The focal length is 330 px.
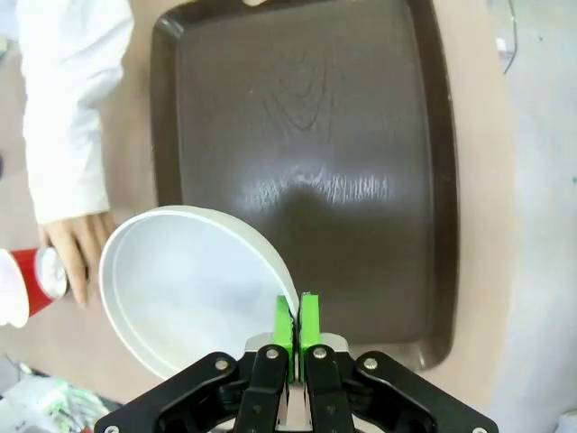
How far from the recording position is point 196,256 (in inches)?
6.24

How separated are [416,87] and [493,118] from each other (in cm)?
8.4

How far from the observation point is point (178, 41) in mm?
309

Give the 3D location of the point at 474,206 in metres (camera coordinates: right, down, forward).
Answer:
(0.177, -0.016, 0.277)

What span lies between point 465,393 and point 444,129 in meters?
0.290

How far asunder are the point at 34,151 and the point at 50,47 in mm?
93

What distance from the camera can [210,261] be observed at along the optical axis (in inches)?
6.22

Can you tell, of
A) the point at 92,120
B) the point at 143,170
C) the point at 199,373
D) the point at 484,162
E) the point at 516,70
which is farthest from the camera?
the point at 516,70

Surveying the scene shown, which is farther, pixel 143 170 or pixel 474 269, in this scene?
pixel 143 170

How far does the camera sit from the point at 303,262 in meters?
0.314

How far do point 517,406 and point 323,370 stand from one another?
1.759m

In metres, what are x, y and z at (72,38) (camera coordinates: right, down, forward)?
(-0.181, -0.155, 0.198)

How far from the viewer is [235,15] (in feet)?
0.953

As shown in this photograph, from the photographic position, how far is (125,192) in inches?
13.70

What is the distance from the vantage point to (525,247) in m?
1.067

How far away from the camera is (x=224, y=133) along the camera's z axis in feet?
1.022

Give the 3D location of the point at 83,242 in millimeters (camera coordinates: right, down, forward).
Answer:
(-192, 18, 263)

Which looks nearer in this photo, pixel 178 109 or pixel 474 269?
pixel 474 269

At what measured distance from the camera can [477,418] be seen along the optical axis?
0.215ft

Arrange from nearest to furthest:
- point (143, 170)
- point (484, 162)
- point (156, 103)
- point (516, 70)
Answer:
point (484, 162), point (156, 103), point (143, 170), point (516, 70)

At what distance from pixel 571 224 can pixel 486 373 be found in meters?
1.211

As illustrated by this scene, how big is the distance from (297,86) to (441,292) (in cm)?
24.0
